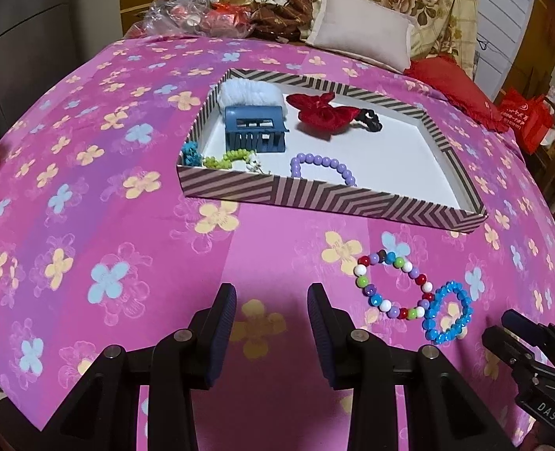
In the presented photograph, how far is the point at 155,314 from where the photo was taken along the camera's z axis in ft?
0.480

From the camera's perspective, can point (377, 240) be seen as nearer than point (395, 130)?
Yes

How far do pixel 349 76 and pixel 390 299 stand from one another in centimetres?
42.9

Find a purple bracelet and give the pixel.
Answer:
(323, 162)

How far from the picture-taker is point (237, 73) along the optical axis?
0.998ft

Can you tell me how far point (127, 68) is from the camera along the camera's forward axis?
0.381m

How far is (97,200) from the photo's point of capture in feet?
0.629

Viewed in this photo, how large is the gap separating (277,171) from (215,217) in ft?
0.258

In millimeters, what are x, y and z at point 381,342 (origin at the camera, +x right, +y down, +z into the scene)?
(37, 41, 72)

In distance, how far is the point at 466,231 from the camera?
22.7cm

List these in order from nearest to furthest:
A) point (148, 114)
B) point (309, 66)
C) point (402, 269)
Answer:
point (402, 269) → point (148, 114) → point (309, 66)

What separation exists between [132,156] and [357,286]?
0.865ft

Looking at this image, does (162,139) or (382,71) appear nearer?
(162,139)

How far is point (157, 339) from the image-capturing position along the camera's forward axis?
0.137 metres

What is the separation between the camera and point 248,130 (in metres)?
0.222

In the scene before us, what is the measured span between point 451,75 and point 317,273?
0.889 metres

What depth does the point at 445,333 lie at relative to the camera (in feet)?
0.514

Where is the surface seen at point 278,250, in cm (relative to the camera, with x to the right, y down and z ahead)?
(0.1, 1.9, 18.9)
